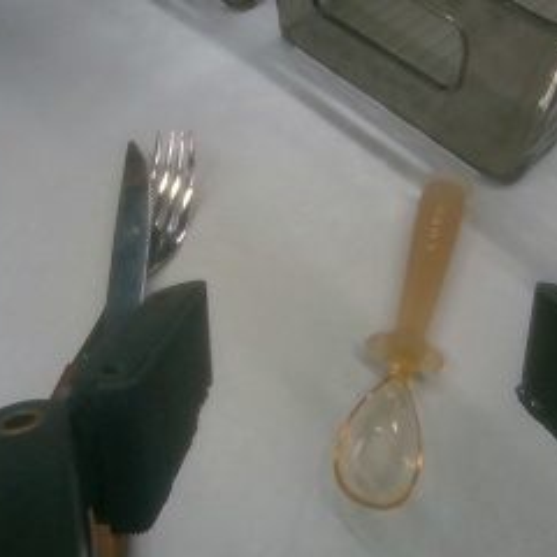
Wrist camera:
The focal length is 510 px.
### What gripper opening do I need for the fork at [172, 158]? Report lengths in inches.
roughly 0.6 inches

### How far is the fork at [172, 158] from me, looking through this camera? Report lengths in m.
roughly 0.233 metres

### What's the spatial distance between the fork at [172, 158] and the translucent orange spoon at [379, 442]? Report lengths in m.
roughly 0.155 metres

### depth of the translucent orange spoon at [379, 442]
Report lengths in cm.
roughly 16.9 centimetres

